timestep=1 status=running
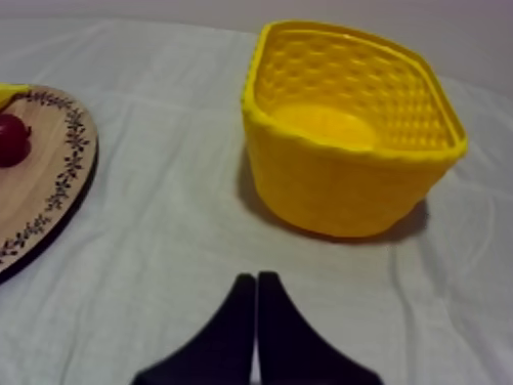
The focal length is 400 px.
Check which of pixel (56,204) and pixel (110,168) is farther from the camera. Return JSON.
{"result": "pixel (110,168)"}
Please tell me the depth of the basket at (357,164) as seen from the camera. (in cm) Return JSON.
{"result_cm": 26.1}
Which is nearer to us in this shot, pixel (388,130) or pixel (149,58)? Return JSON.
{"result": "pixel (388,130)"}
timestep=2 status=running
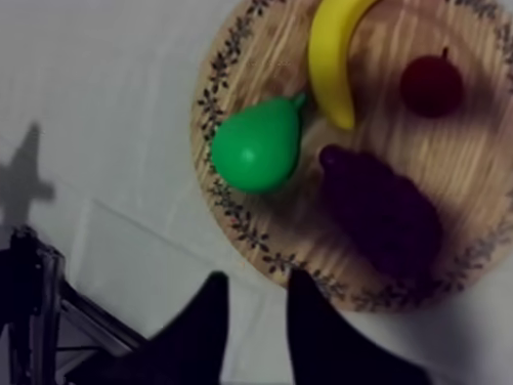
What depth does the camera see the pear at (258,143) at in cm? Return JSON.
{"result_cm": 29.1}
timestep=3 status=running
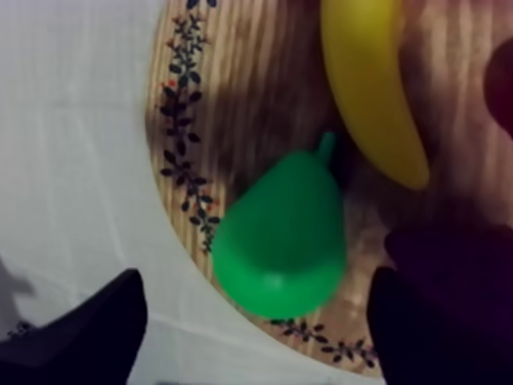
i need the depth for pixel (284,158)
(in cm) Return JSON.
{"result_cm": 19.3}
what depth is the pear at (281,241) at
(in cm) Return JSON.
{"result_cm": 17.3}
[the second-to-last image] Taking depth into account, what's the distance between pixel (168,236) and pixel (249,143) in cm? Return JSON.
{"result_cm": 15.8}
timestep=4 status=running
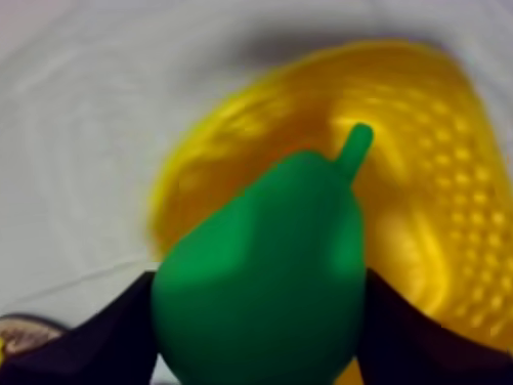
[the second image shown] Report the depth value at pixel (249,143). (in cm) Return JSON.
{"result_cm": 29.1}
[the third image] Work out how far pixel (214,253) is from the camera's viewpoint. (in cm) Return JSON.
{"result_cm": 18.7}
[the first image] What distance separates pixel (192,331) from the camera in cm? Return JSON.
{"result_cm": 25.6}
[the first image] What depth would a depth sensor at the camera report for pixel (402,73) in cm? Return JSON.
{"result_cm": 40.2}
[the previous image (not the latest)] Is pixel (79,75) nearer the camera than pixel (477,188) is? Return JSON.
{"result": false}
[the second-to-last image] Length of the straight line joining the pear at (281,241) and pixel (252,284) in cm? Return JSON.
{"result_cm": 2.4}
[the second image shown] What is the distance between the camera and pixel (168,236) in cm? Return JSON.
{"result_cm": 39.7}
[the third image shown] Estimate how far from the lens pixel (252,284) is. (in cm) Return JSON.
{"result_cm": 17.6}
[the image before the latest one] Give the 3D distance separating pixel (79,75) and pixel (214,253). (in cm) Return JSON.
{"result_cm": 15.3}
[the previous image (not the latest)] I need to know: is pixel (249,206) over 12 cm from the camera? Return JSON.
{"result": true}
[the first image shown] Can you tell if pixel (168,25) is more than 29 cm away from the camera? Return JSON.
{"result": true}
